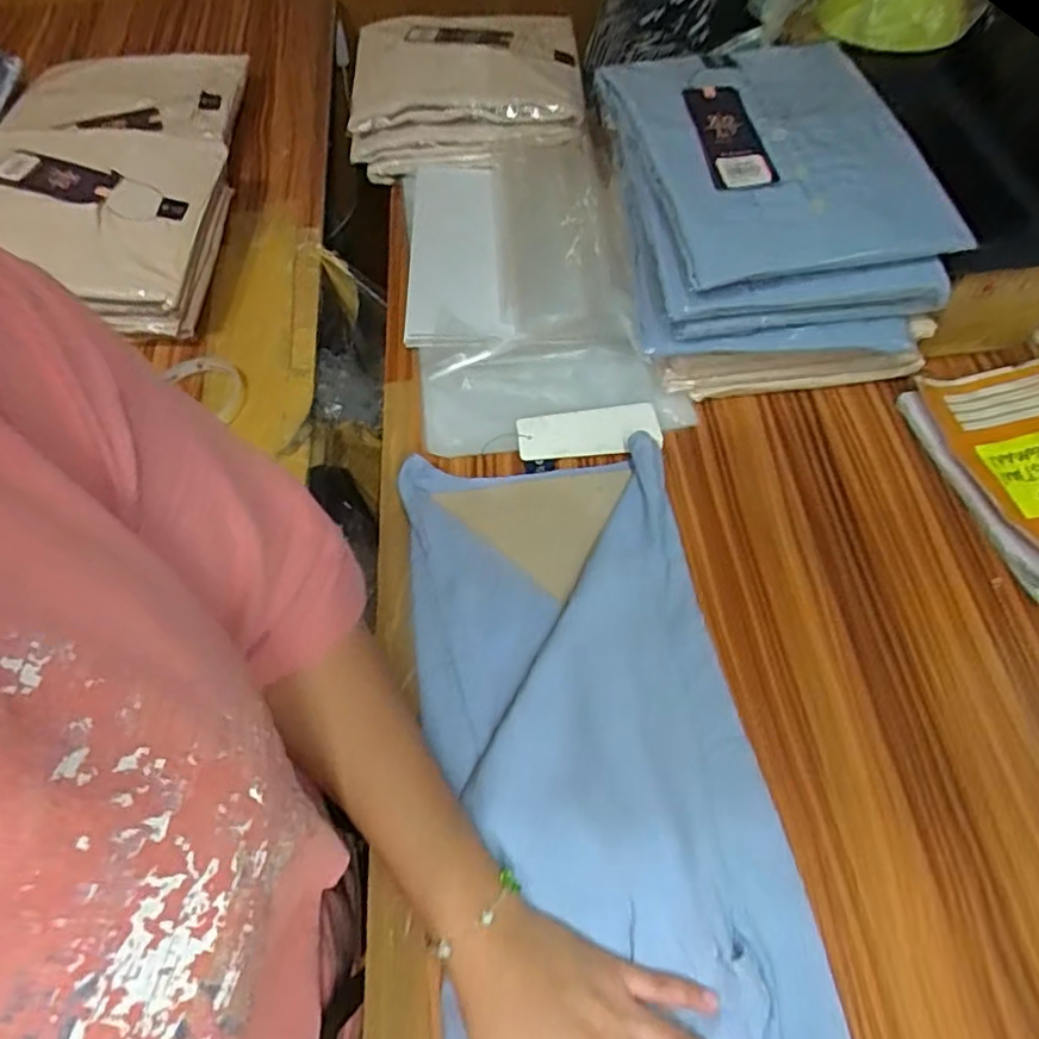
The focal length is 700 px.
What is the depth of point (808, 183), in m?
0.514
